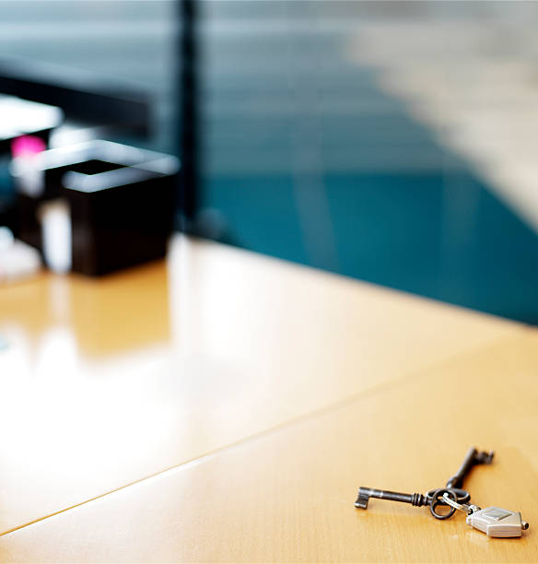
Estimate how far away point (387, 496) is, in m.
1.232
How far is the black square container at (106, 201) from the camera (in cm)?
179.8
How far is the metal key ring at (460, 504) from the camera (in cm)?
122.0
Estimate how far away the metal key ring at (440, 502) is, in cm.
123.0
